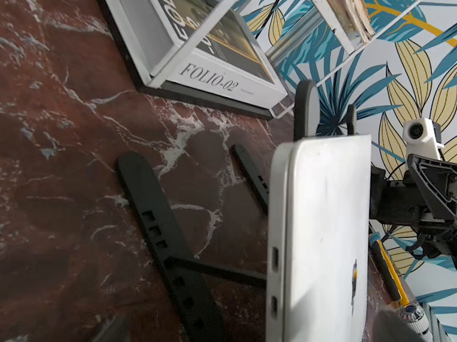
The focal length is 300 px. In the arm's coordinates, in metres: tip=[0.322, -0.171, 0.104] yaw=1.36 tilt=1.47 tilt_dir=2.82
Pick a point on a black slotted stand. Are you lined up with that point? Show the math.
Black slotted stand: pixel (165, 232)
Spot straight below the gripper: (249, 324)
Gap right in the picture ≈ 0.008 m, after correcting for the viewing angle (in raw pixels, the point is left of the landing spot)
Gap up in the picture ≈ 0.094 m
Picture right, in the arm's axes = (cos(yaw), sin(yaw)) = (cos(1.36), sin(1.36)) = (0.209, 0.978)
Picture up, in the arm's axes = (-sin(yaw), cos(yaw)) = (-0.978, 0.209)
Move = gap right · picture right + gap up · picture up = 0.008 · (0.209, 0.978) + 0.094 · (-0.978, 0.209) = (-0.090, 0.027) m
New position = tip + move = (0.322, -0.171) + (-0.090, 0.027) = (0.232, -0.144) m
Length of the move = √((-0.090)² + 0.027²) = 0.094 m
Lined up (within 0.02 m)? 0.094 ≥ 0.02, so no
